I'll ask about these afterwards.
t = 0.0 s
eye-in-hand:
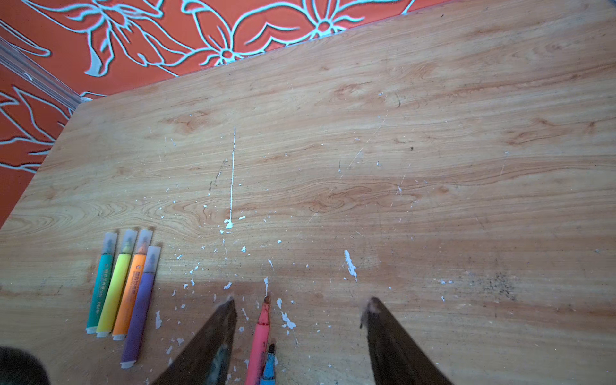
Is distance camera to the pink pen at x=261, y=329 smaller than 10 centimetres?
no
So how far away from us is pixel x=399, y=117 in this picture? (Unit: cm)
30.9 centimetres
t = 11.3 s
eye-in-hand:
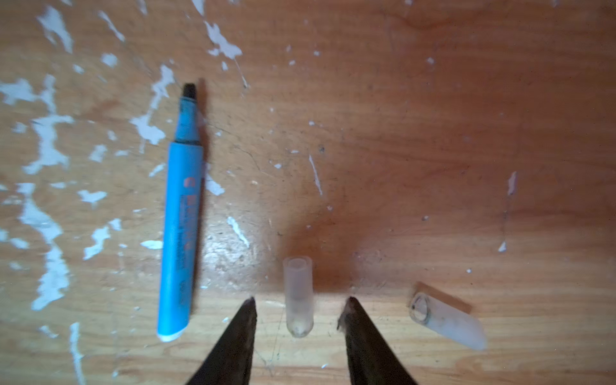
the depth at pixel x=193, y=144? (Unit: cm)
10.3 centimetres
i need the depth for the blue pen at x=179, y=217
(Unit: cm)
10.4 centimetres
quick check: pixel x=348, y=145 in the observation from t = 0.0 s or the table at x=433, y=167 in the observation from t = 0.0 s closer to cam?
the table at x=433, y=167 in the observation from t = 0.0 s
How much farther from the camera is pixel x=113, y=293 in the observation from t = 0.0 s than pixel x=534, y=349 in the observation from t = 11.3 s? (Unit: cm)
17.2 centimetres
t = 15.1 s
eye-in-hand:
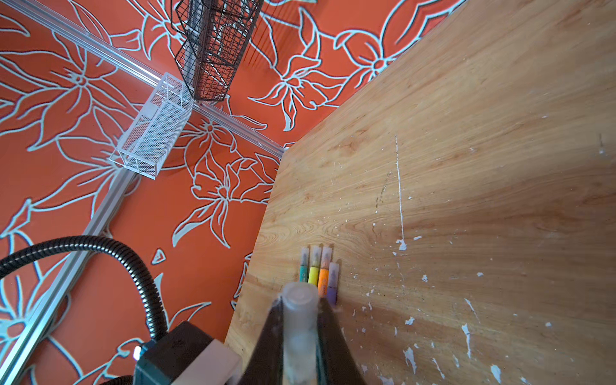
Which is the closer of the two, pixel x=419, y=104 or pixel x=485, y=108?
pixel x=485, y=108
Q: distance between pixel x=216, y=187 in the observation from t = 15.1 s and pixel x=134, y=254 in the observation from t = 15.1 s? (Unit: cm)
62.9 centimetres
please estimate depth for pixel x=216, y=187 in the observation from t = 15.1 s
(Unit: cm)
76.3 centimetres
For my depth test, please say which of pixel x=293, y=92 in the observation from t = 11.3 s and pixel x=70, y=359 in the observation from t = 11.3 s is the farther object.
pixel x=70, y=359 in the observation from t = 11.3 s
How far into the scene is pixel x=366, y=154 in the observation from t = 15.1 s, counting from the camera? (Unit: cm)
40.3 centimetres
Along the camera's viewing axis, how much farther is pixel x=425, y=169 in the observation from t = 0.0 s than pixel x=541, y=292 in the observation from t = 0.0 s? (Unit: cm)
7.5 centimetres
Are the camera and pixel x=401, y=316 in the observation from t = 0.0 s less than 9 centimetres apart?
no
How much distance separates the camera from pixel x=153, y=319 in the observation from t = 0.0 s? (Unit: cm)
28.1 centimetres
